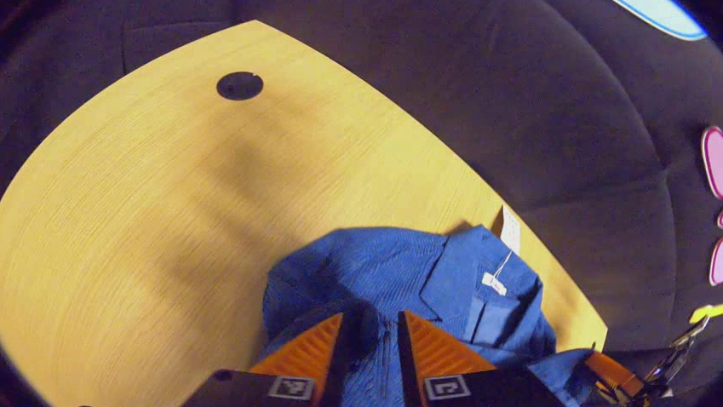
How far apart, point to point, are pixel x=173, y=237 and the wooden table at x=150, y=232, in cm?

~2.9 centimeters

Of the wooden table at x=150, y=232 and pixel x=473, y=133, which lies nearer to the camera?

The wooden table at x=150, y=232

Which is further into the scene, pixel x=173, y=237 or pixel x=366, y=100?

Pixel x=366, y=100

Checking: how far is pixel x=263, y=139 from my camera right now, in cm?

~30.0 centimeters

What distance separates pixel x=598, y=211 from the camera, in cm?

~28.2 centimeters

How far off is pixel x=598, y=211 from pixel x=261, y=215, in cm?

~44.1 centimeters

